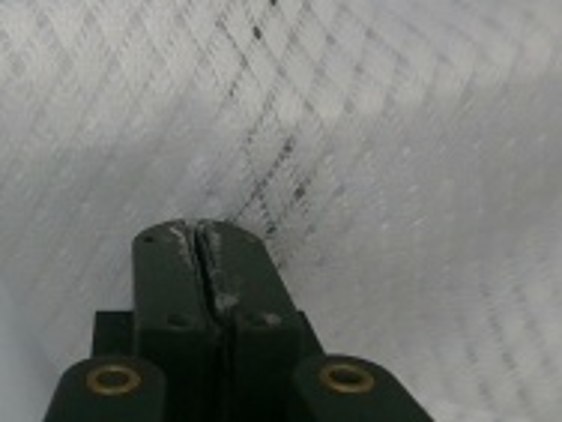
how far away is the surface at (103, 258) from the camera in this shot
approximately 12.9 centimetres
Say which is nearer to the lens: the surface at (276, 148) or the surface at (524, 366).
the surface at (276, 148)
Is the surface at (136, 216) less than 16 centimetres away from where the picture was taken?
yes
Depth reading at the surface at (279, 228)?
approximately 13.3 centimetres
Give me the range from the camera to the surface at (261, 82).
approximately 12.5 centimetres
